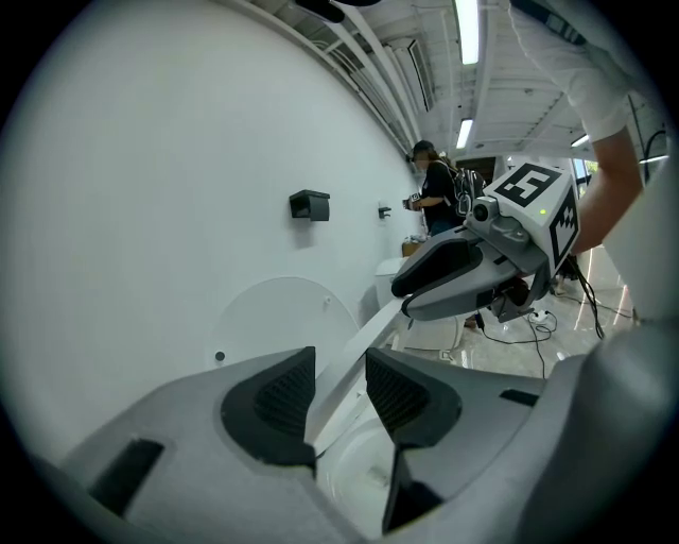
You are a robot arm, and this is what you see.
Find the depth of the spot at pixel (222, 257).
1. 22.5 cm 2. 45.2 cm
2
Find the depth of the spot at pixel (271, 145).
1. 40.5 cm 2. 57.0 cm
2
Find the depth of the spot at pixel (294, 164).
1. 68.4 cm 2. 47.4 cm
1
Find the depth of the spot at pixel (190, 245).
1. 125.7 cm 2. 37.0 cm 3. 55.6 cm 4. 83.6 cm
2
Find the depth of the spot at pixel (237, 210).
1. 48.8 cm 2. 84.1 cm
1
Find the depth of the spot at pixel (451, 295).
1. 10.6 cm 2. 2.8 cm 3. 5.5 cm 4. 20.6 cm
1
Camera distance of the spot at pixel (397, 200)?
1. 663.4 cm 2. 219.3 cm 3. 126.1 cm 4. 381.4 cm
2
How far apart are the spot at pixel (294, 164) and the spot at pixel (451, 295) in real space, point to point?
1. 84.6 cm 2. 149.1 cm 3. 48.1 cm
1
